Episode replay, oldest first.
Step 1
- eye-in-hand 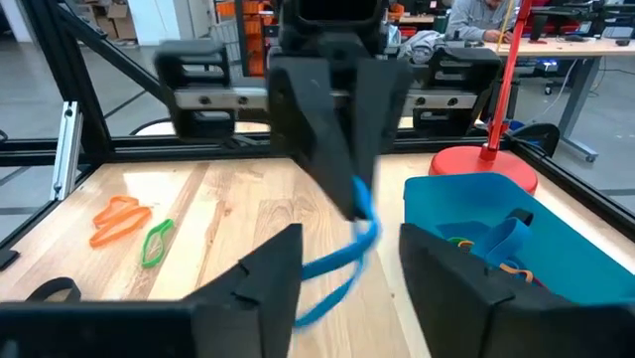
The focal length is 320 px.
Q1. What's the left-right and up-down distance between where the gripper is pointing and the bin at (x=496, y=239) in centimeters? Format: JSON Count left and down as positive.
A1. {"left_cm": -17.9, "down_cm": 12.3}

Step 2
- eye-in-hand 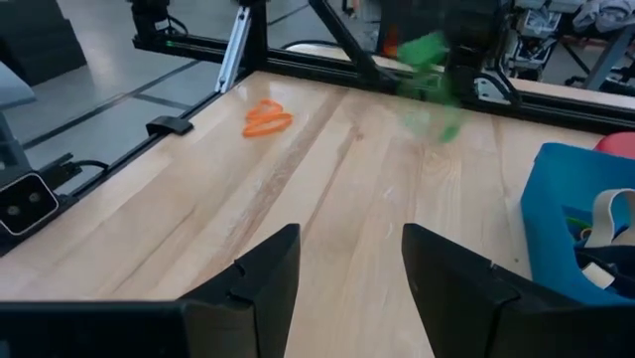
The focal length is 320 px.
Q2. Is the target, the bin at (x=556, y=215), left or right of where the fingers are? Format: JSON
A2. {"estimate": "right"}

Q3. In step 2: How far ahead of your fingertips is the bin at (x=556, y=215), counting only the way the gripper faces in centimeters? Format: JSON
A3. {"estimate_cm": 13.0}

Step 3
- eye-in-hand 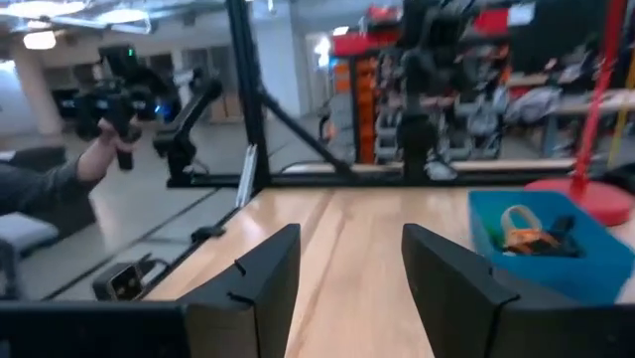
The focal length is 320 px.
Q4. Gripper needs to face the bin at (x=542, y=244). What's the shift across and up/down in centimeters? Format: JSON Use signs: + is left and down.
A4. {"left_cm": -25.5, "down_cm": 14.8}

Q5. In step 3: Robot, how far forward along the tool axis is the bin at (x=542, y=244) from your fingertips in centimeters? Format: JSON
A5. {"estimate_cm": 23.5}

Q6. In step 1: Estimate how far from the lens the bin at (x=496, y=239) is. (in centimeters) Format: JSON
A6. {"estimate_cm": 34.2}

